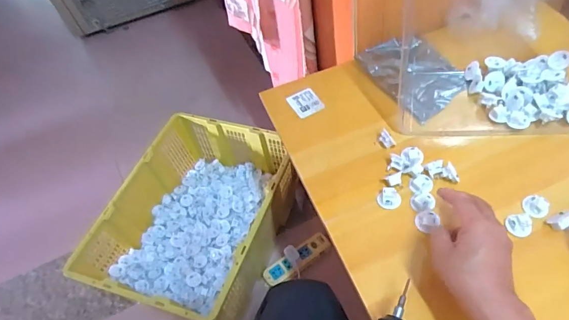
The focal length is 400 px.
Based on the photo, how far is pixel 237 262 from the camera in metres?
0.80

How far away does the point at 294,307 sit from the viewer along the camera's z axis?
53.0 cm

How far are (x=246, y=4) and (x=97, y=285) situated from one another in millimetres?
643

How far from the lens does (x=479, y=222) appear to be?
1.292 feet

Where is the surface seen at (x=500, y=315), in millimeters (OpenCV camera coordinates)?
(197, 142, 335)

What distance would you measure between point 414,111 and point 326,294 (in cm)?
32.1

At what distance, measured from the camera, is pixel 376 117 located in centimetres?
64.3

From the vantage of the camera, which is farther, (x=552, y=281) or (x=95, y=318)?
(x=95, y=318)

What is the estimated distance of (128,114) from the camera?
1.78 metres

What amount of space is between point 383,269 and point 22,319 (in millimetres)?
1005

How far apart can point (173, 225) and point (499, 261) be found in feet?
2.69

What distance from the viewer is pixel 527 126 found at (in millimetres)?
574

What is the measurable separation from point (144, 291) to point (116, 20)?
1281 mm

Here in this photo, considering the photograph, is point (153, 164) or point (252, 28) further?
point (153, 164)

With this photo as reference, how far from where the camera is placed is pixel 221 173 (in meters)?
1.12

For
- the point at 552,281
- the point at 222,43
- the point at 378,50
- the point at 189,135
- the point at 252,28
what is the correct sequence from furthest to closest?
the point at 222,43 > the point at 189,135 > the point at 252,28 > the point at 378,50 > the point at 552,281

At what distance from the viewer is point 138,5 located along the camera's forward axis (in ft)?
5.84

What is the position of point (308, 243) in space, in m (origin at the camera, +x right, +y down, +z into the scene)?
(0.064, 0.219, 1.022)

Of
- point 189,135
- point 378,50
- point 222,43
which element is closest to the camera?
point 378,50

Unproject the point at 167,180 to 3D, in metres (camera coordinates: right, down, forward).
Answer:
(-0.304, 0.058, 1.091)

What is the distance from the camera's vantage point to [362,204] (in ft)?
1.83

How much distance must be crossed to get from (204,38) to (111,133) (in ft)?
1.83

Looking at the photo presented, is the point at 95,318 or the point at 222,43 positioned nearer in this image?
the point at 95,318
